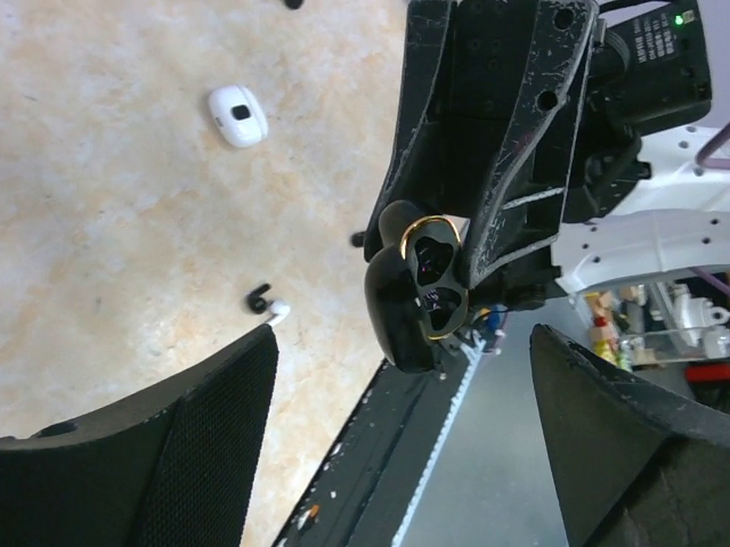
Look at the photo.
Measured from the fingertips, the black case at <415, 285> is 2.0 centimetres away.
